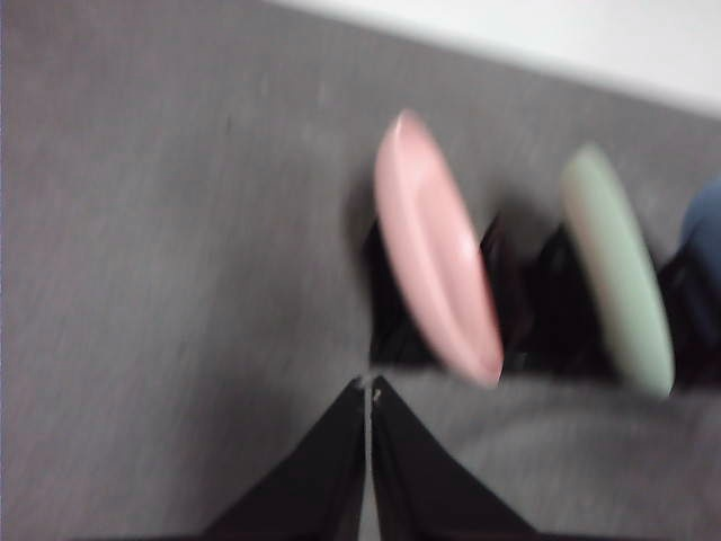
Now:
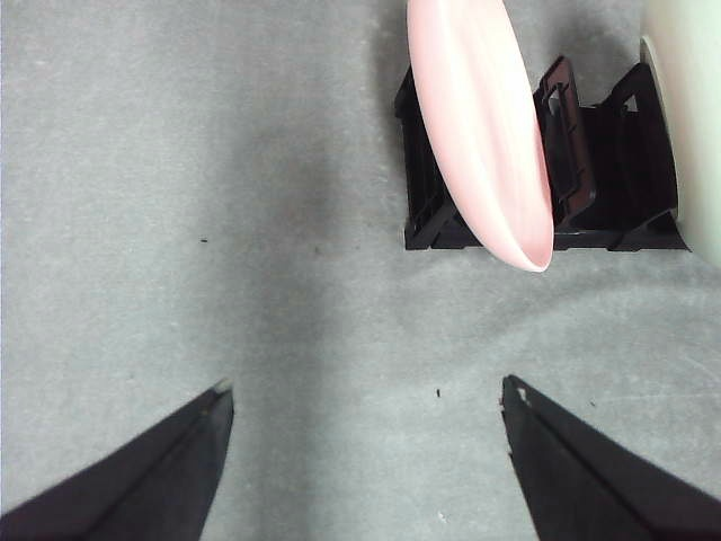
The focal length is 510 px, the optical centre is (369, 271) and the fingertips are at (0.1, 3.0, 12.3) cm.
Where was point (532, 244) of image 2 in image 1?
[484, 356]
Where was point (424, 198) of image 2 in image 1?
[387, 317]
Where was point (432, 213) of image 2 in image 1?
[393, 331]
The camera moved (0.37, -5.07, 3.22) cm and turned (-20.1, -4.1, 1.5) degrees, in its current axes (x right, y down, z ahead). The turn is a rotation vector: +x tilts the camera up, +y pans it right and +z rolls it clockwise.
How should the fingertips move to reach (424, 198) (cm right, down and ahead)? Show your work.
In image 1: (387, 317)
Lens distortion: small
Without the rotation = (387, 317) rotated by (20.1, 4.1, -1.5) degrees = (424, 134)
Shift in y = 134 − 198 = -64 px
Pixels from centre = 134 − 271 = -137 px
Depth = (focal length × move down − pixels from centre × move ahead) ÷ shift = (510 × (-5.07) − (-137) × 3.22) ÷ (-64) = (-2585.7 − (-441.14)) ÷ (-64) = -2144.56 ÷ (-64) = 33.5 cm
Right of the camera = (x − centre x) × depth ÷ focal length = (424 − 369) × 33.5 ÷ 510 = 3.6 cm
Down from the camera = (y − centre y) × depth ÷ focal length = (198 − 271) × 33.5 ÷ 510 = -4.8 cm
From the fingertips = (right, down, depth) − fingertips = (3.6, -4.8, 33.5) − (0.1, 3.0, 12.3) = (3.5, -7.8, 21.2) cm
Would the fingertips close on that exact spot? no
